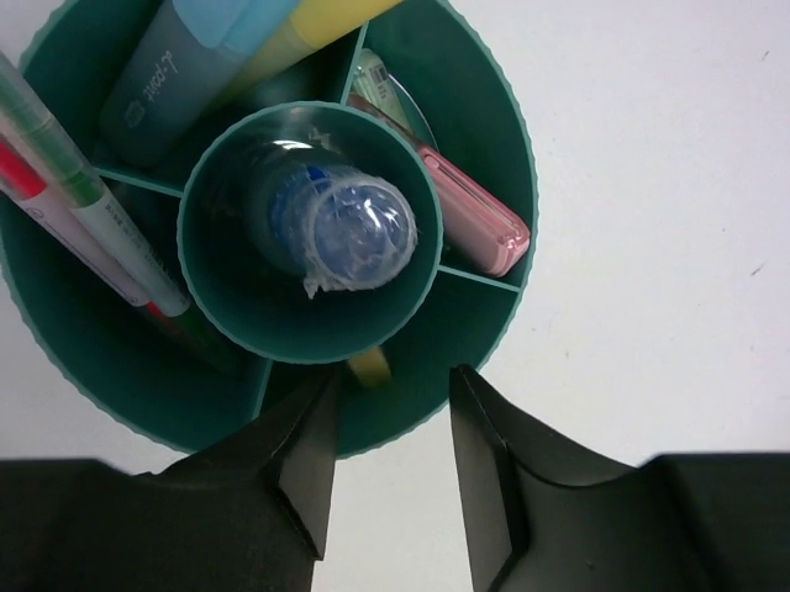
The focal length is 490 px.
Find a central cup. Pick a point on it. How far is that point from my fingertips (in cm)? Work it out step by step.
Where the fingertips would meet: pixel (394, 372), depth: about 14.9 cm
Central cup: pixel (262, 307), depth: about 13.0 cm
Ahead = object depth - fingertip depth = 13.0 - 14.9 = -1.9 cm
Right of the fingertips: about -3.5 cm
Down from the fingertips: about -2.0 cm
Straight-line distance = sqrt(ahead^2 + right^2 + down^2) = sqrt((-1.9)^2 + (-3.5)^2 + (-2.0)^2) = 4.5 cm
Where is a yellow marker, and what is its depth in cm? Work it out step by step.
Location: (368, 366)
Edges: (357, 376), (387, 361)
Span in the image = sqrt((387 - 357)^2 + (376 - 361)^2) = 34 px
Actual span: about 1.2 cm
Depth = focal length * actual span / span in the image = 490 * 1.2 / 34 = 17.3 cm
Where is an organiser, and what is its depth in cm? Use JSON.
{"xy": [149, 385], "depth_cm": 15.1}
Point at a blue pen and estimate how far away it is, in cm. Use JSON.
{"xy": [195, 46], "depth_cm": 12.0}
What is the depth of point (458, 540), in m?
0.298
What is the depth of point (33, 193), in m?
0.110
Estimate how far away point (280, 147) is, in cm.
11.2
